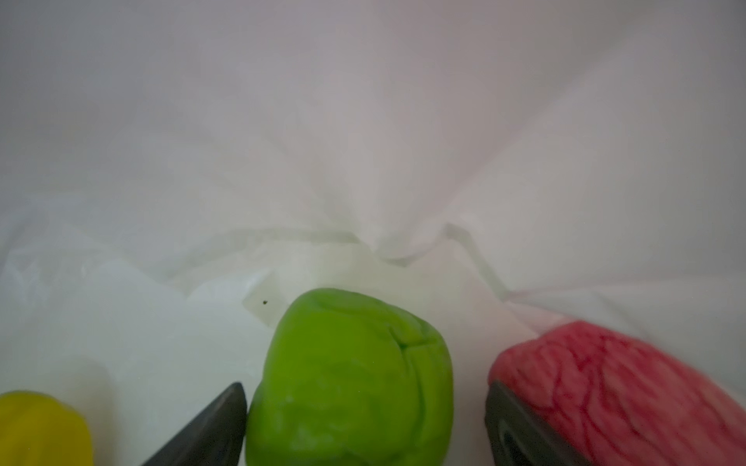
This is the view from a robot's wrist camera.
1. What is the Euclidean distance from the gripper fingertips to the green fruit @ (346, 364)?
20 mm
